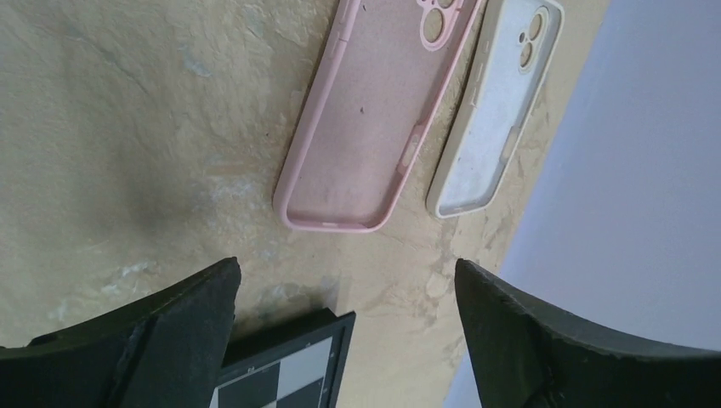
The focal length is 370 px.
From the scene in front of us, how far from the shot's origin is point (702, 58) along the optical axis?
0.933 ft

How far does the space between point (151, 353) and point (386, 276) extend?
0.200 m

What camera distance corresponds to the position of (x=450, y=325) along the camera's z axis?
1.310 feet

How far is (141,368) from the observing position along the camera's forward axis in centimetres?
8.2

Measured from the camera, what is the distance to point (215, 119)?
0.144 metres

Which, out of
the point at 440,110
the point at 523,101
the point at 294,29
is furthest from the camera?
the point at 523,101

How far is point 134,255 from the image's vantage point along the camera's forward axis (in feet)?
0.487

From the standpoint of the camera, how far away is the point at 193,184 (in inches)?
5.91

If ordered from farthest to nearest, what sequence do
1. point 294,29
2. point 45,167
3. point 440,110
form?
point 440,110, point 294,29, point 45,167

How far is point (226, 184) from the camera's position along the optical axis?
0.160 meters

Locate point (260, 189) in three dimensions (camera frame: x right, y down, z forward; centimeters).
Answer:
(-5.0, -0.8, 17.2)

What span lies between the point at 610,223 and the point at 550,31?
0.656 ft

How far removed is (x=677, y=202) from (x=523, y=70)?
18.9 cm

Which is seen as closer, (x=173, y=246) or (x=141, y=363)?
(x=141, y=363)

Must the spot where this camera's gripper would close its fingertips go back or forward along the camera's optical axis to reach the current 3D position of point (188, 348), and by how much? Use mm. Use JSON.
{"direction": "back", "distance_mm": 44}

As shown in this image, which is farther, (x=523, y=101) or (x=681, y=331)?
(x=681, y=331)

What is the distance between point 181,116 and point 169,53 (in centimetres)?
2.2

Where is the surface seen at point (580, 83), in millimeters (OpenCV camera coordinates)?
(196, -113, 332)

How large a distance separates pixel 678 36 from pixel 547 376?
0.353m

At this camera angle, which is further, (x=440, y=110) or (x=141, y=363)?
(x=440, y=110)

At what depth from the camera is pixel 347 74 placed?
6.77 inches

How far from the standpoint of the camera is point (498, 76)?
0.239 m

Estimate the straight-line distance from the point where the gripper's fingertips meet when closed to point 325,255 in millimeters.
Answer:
74

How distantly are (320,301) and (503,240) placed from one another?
0.231 meters

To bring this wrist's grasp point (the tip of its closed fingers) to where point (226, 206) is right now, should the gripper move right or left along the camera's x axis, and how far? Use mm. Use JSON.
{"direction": "left", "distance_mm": 55}

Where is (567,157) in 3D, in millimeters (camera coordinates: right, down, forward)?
(205, -51, 370)

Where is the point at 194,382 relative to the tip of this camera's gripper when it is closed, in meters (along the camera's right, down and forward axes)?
(-0.043, 0.028, -0.041)
